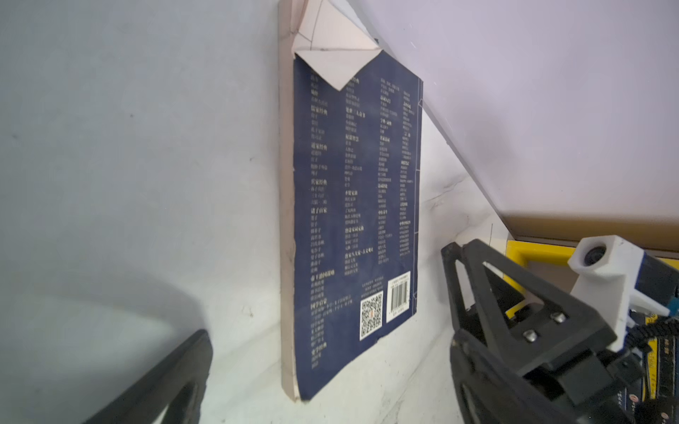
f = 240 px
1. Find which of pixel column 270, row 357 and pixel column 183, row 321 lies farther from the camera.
pixel column 270, row 357
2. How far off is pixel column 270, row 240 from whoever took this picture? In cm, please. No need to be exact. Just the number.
12
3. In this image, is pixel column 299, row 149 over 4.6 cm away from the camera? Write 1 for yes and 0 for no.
1
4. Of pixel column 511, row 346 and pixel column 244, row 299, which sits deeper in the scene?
pixel column 511, row 346
